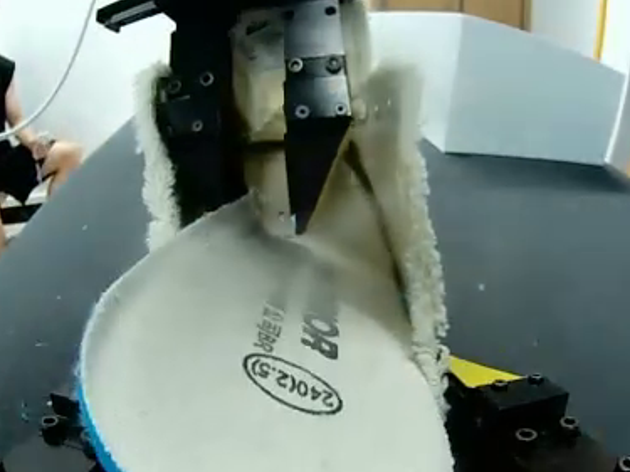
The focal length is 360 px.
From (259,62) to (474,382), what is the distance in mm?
131

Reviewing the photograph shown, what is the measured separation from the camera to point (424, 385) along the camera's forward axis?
0.071 meters

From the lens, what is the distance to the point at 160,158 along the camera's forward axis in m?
0.101

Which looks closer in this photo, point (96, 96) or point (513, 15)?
point (513, 15)

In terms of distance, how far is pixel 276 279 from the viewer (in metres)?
0.091

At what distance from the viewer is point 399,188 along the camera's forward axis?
9.9 centimetres

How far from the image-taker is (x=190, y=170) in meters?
0.110

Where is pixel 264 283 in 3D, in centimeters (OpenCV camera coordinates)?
(-1.3, 1.2, 8.8)

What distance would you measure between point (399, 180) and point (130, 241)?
0.163m

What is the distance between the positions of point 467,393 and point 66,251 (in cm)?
21.7

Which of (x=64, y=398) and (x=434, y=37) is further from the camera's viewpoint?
(x=434, y=37)

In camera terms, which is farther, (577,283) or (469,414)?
(577,283)

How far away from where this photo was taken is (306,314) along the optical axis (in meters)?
0.082

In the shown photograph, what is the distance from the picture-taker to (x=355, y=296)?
0.312 feet

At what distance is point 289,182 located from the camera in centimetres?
11.0

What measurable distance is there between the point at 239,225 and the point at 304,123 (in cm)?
3.7

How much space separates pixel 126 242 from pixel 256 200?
0.116 m

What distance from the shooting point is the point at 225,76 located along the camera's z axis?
110 mm

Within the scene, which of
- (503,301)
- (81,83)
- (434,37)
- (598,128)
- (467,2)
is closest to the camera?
(503,301)

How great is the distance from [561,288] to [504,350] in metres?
0.071

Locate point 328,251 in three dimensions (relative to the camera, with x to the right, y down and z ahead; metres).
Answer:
(0.004, 0.005, 0.109)

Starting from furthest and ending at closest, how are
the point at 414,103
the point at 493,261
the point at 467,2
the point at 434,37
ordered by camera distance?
the point at 467,2, the point at 434,37, the point at 493,261, the point at 414,103

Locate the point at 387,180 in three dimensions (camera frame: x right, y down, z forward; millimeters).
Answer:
(22, -17, 104)
